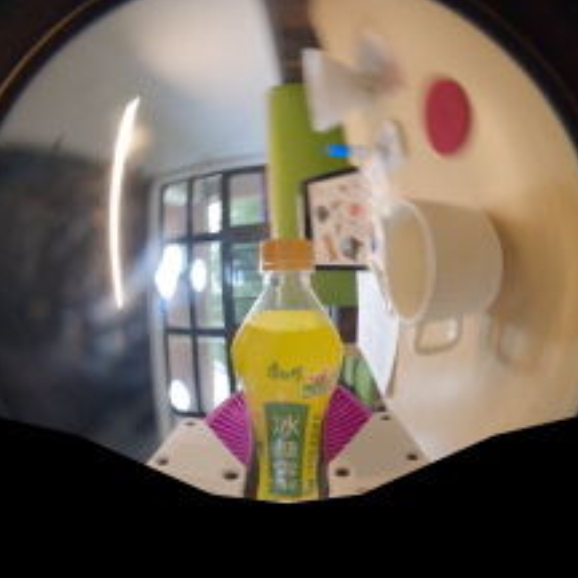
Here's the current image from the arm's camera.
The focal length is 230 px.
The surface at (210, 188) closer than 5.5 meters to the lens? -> yes
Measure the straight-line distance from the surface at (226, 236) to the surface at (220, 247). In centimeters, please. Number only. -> 16.0
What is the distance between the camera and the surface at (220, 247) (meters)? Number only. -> 3.001
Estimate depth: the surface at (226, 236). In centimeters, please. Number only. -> 298.5
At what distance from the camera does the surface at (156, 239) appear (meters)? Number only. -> 2.973
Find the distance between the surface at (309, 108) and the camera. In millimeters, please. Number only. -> 966
